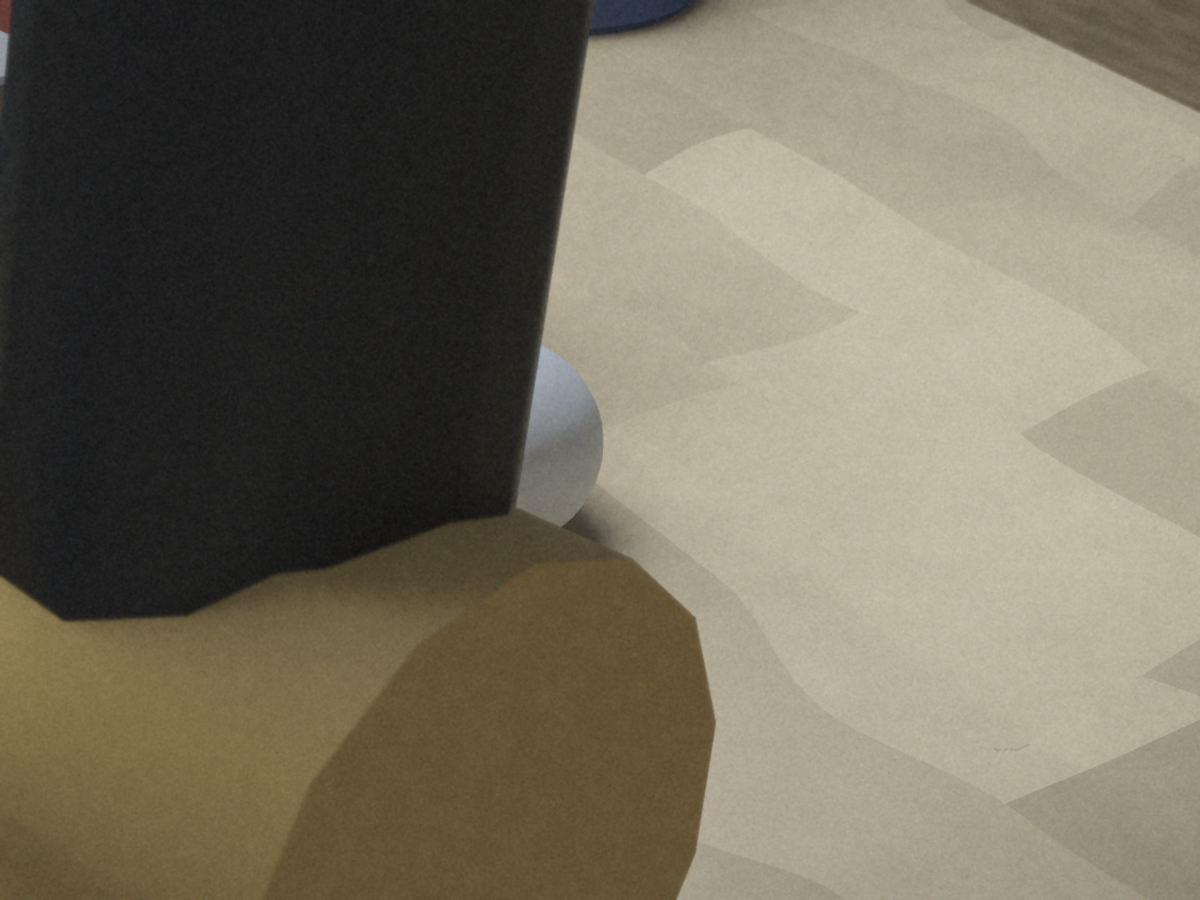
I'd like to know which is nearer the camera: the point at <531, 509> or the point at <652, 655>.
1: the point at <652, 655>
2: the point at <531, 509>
1
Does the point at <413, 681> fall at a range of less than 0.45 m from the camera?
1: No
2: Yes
2
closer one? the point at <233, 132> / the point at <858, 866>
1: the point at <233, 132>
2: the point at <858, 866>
1
